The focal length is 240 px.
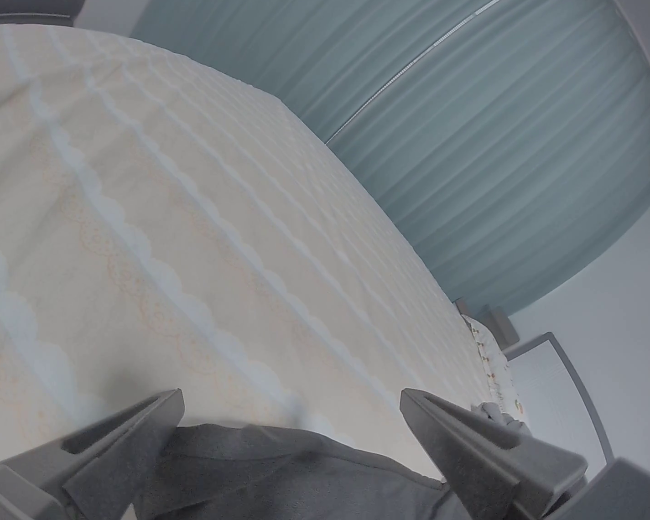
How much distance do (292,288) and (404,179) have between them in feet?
4.046

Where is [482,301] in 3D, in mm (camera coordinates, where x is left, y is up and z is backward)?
(-1124, -269, -1523)

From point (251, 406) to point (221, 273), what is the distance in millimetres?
87

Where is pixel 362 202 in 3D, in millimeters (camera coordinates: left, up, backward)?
(-123, 186, -761)

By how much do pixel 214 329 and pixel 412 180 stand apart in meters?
1.329

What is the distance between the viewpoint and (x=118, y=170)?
0.123m

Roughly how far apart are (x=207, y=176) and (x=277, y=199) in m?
0.098

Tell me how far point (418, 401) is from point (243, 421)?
85 millimetres

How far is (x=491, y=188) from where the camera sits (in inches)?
46.43

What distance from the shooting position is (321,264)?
26.8 cm

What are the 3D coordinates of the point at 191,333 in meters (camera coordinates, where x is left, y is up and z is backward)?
(0.070, -0.038, -0.108)

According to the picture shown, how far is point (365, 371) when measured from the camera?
0.686 ft

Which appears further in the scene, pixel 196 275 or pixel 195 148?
pixel 195 148

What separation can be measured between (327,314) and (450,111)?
4.355 feet

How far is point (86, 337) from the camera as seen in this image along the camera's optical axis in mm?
66

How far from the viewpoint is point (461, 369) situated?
1.820ft

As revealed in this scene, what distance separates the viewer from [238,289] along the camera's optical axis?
152 mm

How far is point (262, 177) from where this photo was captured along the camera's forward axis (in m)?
0.290

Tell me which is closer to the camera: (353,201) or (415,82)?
(353,201)

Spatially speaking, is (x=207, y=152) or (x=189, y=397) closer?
(x=189, y=397)

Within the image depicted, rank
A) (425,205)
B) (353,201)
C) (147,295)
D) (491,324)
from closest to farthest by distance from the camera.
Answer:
(147,295)
(353,201)
(425,205)
(491,324)

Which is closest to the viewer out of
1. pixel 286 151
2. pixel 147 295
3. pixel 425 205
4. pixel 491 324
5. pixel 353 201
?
pixel 147 295

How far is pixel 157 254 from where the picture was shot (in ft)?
0.384
